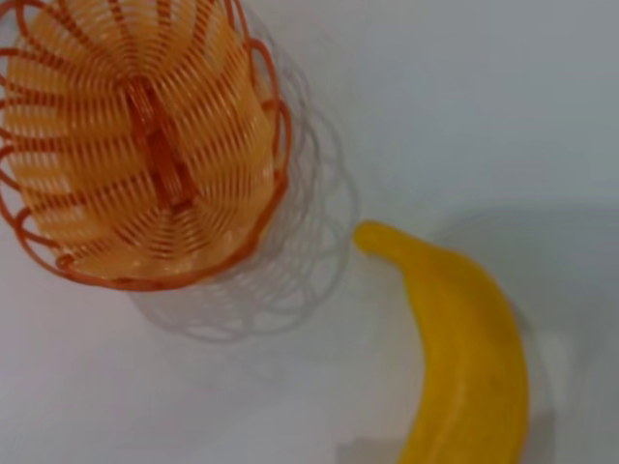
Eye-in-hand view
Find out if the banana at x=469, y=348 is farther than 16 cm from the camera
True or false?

True.

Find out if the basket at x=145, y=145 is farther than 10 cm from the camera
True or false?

True.

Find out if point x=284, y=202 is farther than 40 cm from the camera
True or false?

False.

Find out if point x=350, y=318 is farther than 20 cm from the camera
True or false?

True.

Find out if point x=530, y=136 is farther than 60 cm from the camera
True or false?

False.

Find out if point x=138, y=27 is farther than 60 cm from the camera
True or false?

False.

